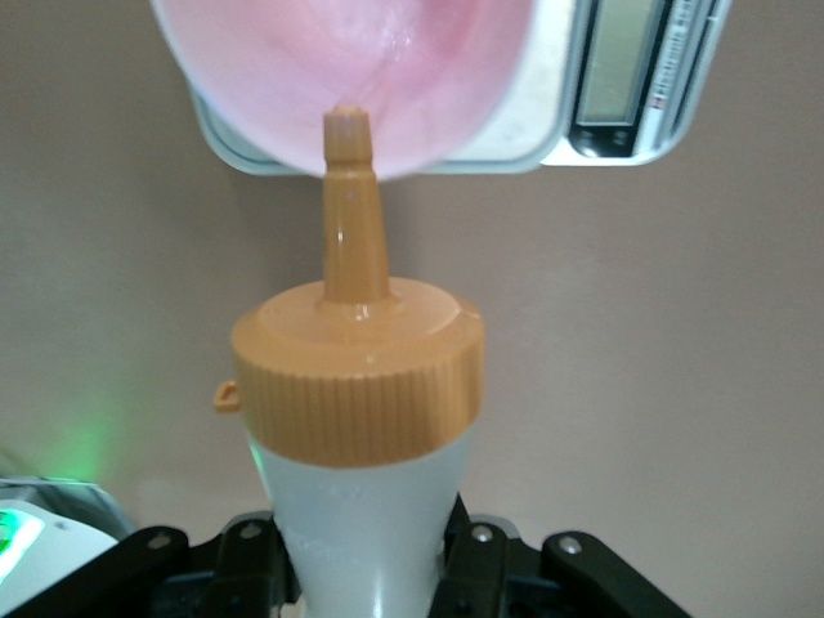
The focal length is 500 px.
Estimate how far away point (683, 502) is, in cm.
42.0
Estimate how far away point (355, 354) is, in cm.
8.5
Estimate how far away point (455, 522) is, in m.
0.123
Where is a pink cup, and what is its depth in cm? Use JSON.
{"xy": [428, 65], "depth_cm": 15.5}
